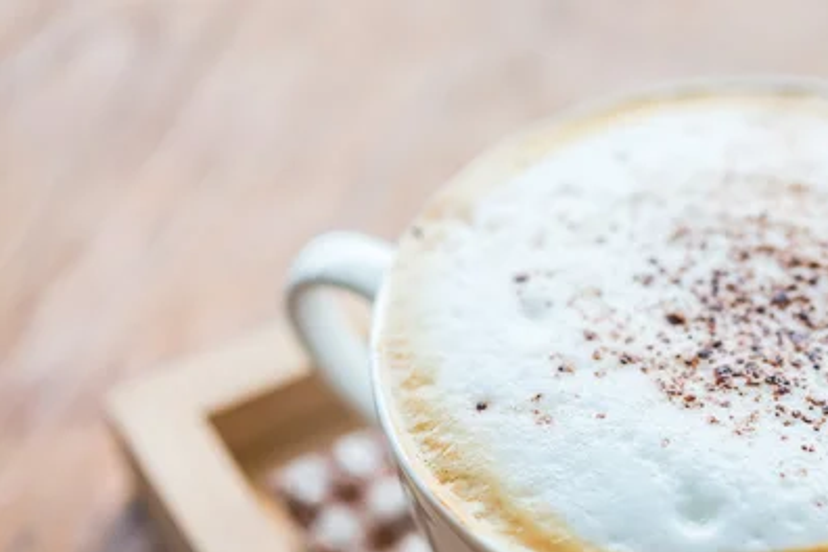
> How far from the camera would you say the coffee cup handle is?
~15 inches
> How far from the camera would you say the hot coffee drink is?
~13 inches
